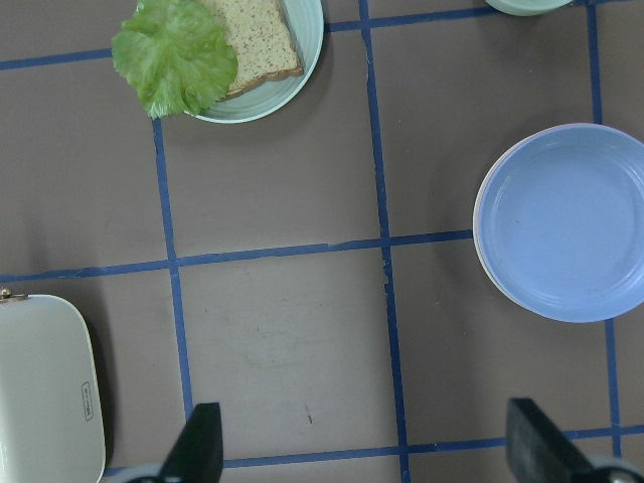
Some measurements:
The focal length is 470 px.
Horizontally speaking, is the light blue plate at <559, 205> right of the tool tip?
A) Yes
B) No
A)
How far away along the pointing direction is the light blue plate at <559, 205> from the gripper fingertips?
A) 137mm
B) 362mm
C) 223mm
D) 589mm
B)
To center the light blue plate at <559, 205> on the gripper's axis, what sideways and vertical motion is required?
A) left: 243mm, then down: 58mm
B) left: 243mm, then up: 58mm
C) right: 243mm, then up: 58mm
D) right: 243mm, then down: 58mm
C)
